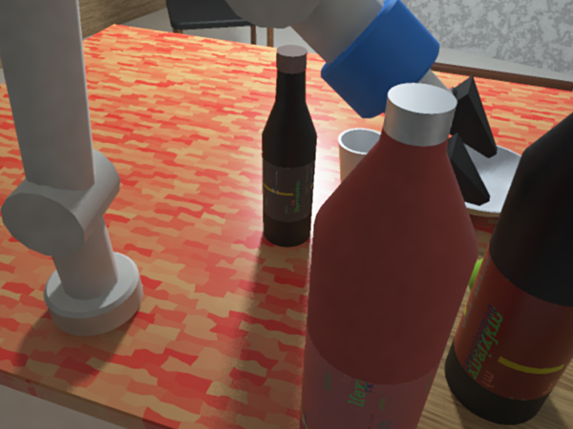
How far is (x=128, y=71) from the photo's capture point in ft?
3.21

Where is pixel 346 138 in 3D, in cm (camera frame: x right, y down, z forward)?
(8.1, -10.2, 66.0)

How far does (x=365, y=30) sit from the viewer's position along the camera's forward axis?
0.30 m

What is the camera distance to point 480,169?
2.357 ft

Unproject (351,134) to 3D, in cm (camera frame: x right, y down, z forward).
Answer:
(8.9, -10.8, 66.3)

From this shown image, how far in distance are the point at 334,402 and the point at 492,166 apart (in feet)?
1.72

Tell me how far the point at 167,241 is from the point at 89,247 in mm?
155

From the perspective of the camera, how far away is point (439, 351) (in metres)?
0.28

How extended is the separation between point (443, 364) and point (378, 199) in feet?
1.00

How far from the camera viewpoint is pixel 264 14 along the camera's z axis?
304 mm

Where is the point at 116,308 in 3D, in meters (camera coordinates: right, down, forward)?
(-0.164, 0.090, 0.481)

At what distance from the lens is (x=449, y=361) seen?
45.1 cm

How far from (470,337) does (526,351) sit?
0.05m

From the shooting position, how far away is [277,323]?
0.51 meters

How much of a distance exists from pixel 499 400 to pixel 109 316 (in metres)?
0.36

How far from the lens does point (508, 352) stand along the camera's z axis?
0.37 meters

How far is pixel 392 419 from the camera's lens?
1.009ft
